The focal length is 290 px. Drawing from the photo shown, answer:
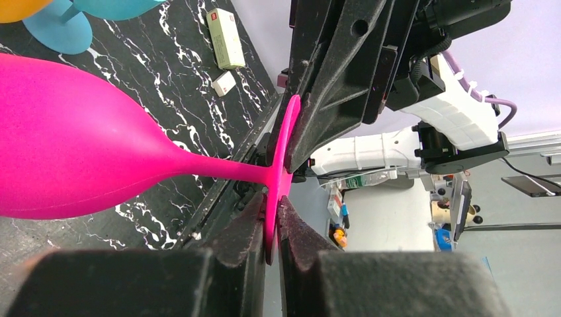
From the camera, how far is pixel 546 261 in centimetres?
233.8

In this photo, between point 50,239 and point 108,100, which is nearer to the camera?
point 108,100

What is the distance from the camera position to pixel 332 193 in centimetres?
101.6

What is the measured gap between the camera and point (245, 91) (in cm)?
66.1

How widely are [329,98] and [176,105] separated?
385 millimetres

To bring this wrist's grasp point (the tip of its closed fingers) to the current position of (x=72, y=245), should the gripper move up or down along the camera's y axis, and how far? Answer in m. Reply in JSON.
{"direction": "down", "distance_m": 0.078}

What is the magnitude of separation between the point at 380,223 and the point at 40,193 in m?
2.96

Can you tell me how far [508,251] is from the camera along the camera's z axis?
245.6 centimetres

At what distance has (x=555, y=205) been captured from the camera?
8.365 ft

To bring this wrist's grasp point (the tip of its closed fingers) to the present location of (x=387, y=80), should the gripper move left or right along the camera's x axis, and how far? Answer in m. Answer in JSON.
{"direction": "right", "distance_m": 0.072}

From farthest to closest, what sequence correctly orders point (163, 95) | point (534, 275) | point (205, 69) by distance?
point (534, 275)
point (205, 69)
point (163, 95)

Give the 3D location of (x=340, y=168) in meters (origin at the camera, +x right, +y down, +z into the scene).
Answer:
(0.127, 0.014, 0.560)

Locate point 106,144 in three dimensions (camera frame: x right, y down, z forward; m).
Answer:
(-0.061, -0.006, 0.103)

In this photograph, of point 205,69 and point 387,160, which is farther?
point 205,69

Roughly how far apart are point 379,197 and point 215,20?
2.83 m

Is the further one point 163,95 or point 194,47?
point 194,47

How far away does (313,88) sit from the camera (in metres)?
0.14

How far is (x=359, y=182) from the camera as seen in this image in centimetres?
98.0

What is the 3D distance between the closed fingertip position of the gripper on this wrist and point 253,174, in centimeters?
2.7

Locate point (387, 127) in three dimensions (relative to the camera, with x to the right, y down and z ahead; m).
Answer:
(0.317, -0.097, 0.808)

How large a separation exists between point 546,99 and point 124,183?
88.2 cm

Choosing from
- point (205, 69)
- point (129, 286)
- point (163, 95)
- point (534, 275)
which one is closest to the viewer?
point (129, 286)

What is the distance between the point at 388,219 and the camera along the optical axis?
2.79 m

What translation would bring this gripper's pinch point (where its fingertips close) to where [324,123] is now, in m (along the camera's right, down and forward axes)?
(0.031, -0.039, 0.017)

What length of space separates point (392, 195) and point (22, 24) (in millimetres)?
3126

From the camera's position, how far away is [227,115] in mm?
597

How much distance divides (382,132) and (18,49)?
30.84 inches
